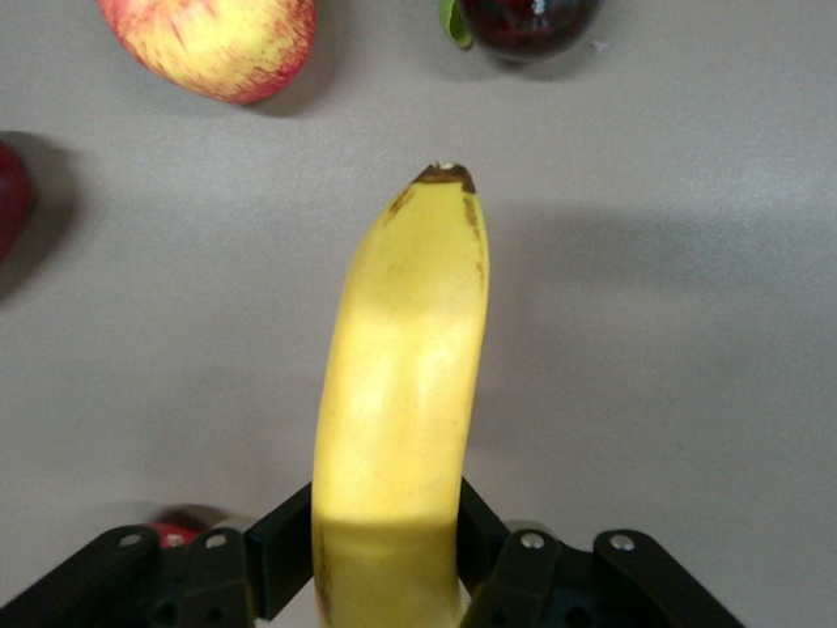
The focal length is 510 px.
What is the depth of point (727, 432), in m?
0.24
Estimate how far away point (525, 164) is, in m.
0.23
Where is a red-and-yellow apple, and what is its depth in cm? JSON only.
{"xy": [230, 51], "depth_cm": 16.9}
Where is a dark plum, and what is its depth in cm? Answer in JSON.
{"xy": [518, 29], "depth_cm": 17.5}
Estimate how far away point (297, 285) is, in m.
0.24
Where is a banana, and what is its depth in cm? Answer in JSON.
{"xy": [394, 421], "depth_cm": 11.0}
